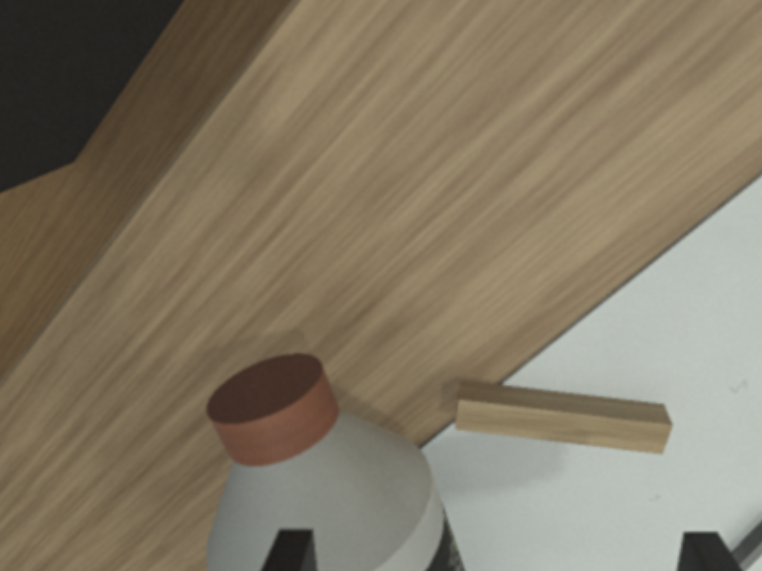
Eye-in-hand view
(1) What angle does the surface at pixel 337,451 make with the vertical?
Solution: approx. 19 deg
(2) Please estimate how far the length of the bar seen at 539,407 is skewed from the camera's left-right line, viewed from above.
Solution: approx. 3 deg
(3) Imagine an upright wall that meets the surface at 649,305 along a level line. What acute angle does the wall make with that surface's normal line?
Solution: approx. 0 deg
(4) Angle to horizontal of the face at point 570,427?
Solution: approx. 0 deg
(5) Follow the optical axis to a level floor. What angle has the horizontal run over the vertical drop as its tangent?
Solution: approx. 27 deg
